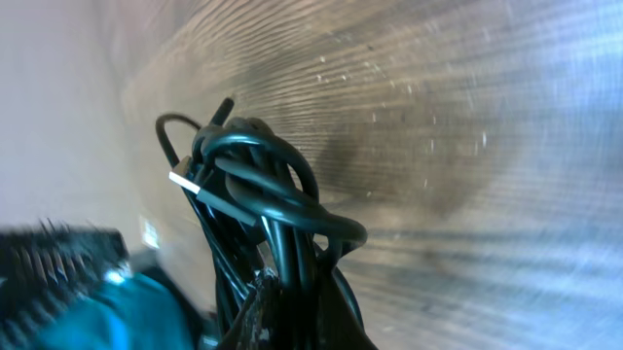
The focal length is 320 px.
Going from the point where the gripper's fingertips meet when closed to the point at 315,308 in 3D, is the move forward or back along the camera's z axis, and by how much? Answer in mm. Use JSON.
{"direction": "back", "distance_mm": 24}

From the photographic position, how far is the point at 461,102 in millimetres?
125

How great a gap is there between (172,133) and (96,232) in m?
0.314

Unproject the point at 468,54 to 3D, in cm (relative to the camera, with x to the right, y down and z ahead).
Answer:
(6.1, -4.5, 11.9)

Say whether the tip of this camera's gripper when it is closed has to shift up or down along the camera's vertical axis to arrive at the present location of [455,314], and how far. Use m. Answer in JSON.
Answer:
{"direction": "down", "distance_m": 0.032}

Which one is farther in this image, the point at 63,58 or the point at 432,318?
the point at 63,58

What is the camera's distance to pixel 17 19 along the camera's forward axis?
630 millimetres

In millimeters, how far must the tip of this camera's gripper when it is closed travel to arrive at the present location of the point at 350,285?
119

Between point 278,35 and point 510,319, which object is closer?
point 510,319

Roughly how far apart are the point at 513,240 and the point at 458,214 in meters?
0.023

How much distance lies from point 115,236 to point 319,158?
0.121 meters

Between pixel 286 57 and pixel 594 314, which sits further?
pixel 286 57

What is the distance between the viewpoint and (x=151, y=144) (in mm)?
562

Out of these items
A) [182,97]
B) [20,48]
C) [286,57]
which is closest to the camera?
[286,57]

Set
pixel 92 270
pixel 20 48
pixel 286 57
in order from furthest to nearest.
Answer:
pixel 20 48
pixel 286 57
pixel 92 270

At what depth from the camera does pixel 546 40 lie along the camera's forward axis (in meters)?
0.100

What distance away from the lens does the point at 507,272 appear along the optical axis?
12.5cm

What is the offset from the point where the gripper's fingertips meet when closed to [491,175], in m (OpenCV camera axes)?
(0.071, -0.034, 0.027)

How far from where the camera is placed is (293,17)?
19.3 cm

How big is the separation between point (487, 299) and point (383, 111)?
96 mm

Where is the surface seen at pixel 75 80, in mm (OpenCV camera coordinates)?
(-512, -205, 686)

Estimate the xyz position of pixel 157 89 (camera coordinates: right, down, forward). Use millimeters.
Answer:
(-222, -123, 461)

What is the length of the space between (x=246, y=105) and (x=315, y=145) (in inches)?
3.52

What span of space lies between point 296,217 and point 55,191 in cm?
79.4

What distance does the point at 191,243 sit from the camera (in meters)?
0.493

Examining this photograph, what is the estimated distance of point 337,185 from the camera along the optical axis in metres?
0.194

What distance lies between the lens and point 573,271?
0.108 m
